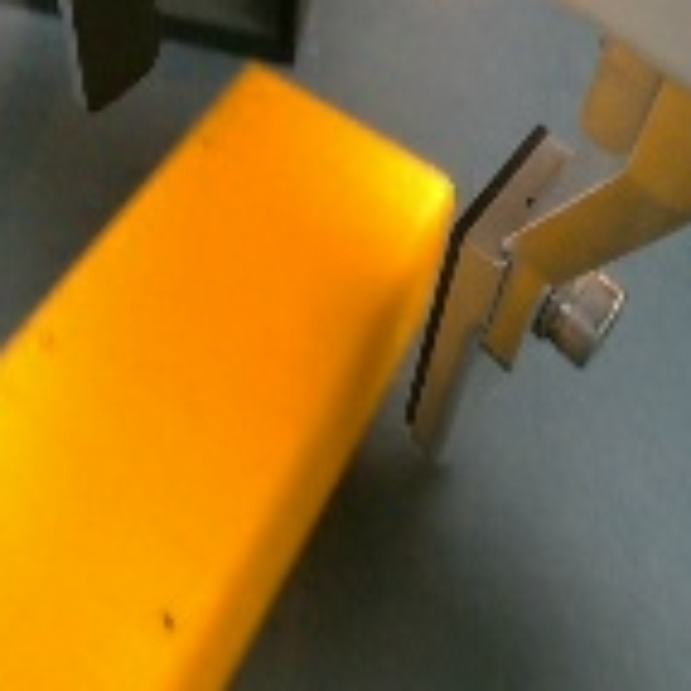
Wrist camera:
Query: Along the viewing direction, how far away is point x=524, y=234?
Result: 10.6 cm or so.
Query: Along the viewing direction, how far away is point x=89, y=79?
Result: 15.1 cm or so.
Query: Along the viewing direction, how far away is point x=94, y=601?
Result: 9.9 cm or so.
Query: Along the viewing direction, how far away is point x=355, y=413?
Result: 13.3 cm or so.
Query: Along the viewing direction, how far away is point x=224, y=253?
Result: 13.2 cm or so.
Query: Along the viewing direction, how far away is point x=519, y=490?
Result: 15.6 cm or so.
